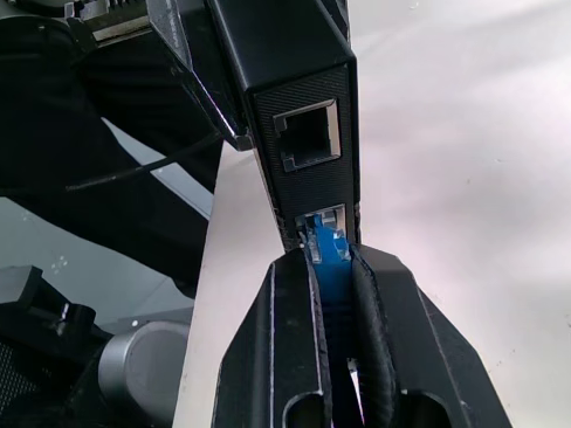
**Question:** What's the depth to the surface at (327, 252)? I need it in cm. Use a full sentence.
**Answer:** Relative to the camera, the surface at (327, 252) sits at a depth of 8.8 cm.

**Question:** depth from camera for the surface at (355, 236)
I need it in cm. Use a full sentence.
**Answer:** Relative to the camera, the surface at (355, 236) sits at a depth of 9.6 cm.

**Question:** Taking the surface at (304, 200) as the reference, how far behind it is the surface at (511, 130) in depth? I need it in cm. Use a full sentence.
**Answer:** From the viewpoint, the surface at (511, 130) is farther than the surface at (304, 200) by approximately 14.8 cm.

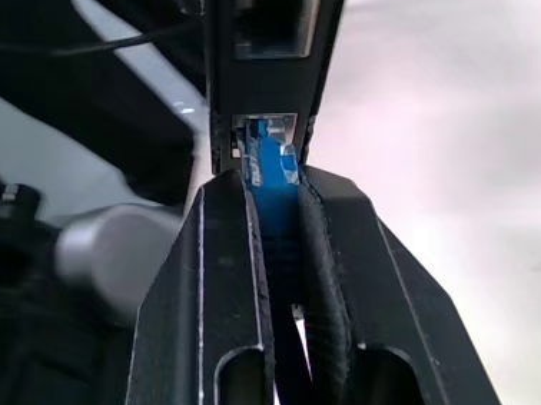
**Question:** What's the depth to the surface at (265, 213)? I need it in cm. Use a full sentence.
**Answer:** Relative to the camera, the surface at (265, 213) sits at a depth of 8.7 cm.

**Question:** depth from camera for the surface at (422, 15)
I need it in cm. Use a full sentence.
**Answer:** Relative to the camera, the surface at (422, 15) sits at a depth of 27.7 cm.

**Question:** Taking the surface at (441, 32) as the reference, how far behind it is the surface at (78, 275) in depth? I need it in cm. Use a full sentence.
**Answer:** From the viewpoint, the surface at (78, 275) is farther than the surface at (441, 32) by approximately 14.6 cm.

